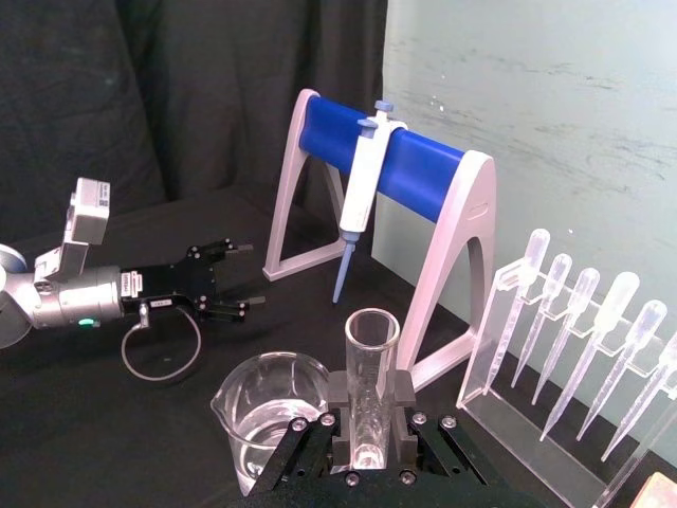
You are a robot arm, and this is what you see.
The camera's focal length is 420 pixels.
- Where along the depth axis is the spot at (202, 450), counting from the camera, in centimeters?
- about 41.5 centimeters
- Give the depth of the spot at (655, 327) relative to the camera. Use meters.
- about 0.288 meters
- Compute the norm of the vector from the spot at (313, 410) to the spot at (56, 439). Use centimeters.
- about 26.6 centimeters
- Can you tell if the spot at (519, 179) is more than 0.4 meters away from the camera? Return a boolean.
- true
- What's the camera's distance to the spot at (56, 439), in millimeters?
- about 420 millimeters
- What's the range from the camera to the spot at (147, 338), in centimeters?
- about 53.4 centimeters
